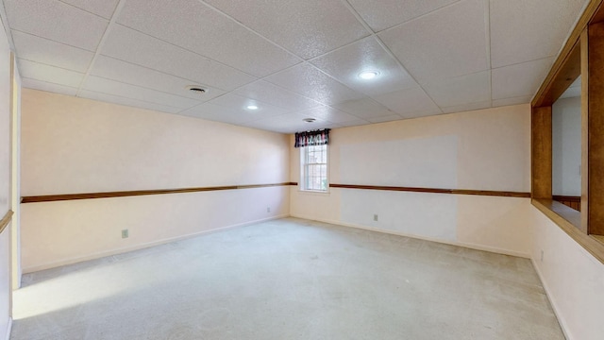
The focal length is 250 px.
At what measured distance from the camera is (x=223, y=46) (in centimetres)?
184

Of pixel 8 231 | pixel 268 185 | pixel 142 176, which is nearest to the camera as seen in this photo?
pixel 8 231

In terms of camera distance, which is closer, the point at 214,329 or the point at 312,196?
the point at 214,329

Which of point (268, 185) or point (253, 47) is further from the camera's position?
point (268, 185)

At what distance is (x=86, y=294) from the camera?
2.38 meters

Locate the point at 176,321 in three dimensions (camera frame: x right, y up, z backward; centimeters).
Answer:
(-98, -119, -196)

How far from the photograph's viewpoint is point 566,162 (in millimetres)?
3219

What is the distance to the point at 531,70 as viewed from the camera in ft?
7.32

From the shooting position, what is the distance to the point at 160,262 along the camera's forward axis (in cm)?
319

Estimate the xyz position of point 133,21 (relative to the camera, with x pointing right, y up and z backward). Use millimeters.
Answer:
(-1032, 911, -1533)

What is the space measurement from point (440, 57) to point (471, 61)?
0.31 m

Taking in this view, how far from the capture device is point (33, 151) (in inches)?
114

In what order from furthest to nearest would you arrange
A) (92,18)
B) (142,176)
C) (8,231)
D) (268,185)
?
(268,185) → (142,176) → (8,231) → (92,18)

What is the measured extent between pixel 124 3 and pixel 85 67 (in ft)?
4.26

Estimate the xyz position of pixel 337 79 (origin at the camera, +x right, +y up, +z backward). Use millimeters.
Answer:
(349, 889, -2467)

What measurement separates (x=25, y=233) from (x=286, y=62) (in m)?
3.52

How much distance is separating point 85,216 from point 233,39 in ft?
10.4

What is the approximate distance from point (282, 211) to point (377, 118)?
3061mm

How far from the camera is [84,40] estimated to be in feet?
5.78

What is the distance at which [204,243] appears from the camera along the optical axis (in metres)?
3.95

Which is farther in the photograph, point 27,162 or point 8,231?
point 27,162

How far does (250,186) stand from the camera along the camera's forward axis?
525 cm

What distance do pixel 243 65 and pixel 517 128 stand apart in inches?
145
